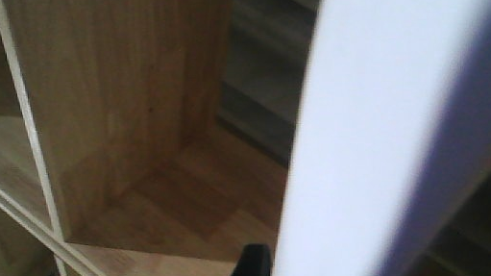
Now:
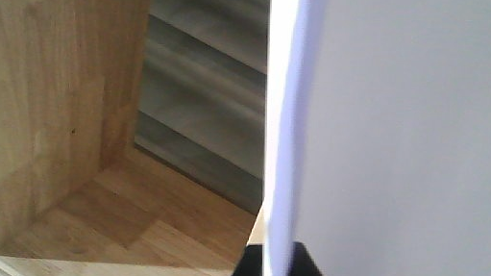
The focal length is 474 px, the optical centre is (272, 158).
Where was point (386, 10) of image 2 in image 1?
out of view
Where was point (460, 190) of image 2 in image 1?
out of view
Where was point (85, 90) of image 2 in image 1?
[162, 64]
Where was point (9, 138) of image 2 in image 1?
[78, 121]
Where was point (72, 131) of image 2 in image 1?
[149, 109]
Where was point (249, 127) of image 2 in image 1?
hidden
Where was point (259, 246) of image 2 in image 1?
on the gripper
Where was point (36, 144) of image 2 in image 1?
[110, 126]
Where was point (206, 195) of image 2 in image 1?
hidden
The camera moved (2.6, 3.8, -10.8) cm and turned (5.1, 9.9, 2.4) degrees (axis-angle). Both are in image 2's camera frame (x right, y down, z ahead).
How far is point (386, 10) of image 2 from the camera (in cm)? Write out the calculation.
Match in image 1: out of view, so can't triangulate
Depth by eye ≈ 30.3 cm
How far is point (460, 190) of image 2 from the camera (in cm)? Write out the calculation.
Match in image 1: out of view, so can't triangulate
Depth by eye ≈ 32.5 cm
